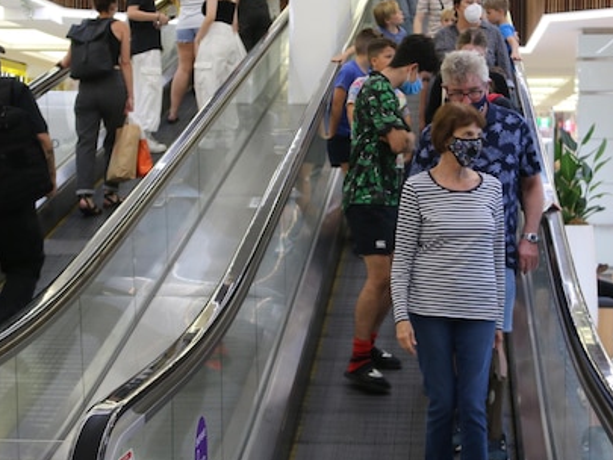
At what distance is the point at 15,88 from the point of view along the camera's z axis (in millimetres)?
5835

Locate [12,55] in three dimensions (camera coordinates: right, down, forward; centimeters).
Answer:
(-594, -354, 2494)

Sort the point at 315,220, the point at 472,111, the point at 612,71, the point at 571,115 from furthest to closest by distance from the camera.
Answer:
the point at 571,115, the point at 612,71, the point at 315,220, the point at 472,111

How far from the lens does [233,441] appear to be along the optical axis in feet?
16.1

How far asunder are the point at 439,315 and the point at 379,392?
173 centimetres

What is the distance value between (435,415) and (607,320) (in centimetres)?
549

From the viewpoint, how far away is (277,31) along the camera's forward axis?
1058 centimetres

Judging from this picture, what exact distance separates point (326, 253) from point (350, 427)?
2256mm

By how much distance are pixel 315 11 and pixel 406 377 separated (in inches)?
212

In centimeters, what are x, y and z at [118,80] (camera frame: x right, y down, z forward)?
(-131, -104, 861)

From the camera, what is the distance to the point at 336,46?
36.9 feet

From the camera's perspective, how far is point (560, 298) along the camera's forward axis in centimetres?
440

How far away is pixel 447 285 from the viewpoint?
14.8ft

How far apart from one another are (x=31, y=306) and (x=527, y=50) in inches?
701

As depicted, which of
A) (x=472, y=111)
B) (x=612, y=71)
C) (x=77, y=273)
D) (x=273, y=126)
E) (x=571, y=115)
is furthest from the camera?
(x=571, y=115)

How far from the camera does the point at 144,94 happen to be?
388 inches

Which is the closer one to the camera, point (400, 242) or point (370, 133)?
point (400, 242)

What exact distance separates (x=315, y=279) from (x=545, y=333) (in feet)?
7.53

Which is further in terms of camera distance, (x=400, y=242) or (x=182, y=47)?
(x=182, y=47)

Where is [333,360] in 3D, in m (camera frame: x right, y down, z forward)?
(0.15, 0.70, 6.64)

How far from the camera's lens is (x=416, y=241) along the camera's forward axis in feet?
15.0

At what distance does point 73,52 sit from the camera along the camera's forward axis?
8.49 metres

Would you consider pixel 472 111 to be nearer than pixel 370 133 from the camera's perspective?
Yes
